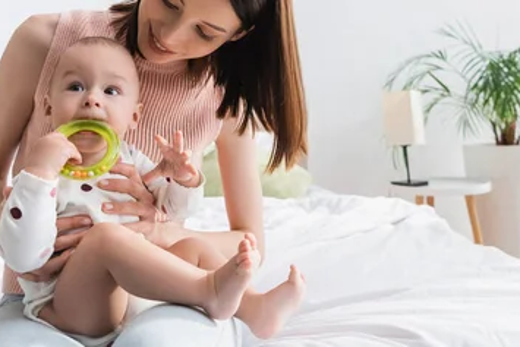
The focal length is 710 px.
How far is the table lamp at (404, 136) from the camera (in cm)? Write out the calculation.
Endpoints: (401, 90), (407, 186)
Physical size: about 38.1 cm
Apparent size = sqrt((407 - 401)^2 + (186 - 90)^2) = 96 px
Distance = focal length * physical size / apparent size = 710 * 38.1 / 96 = 281.8 cm
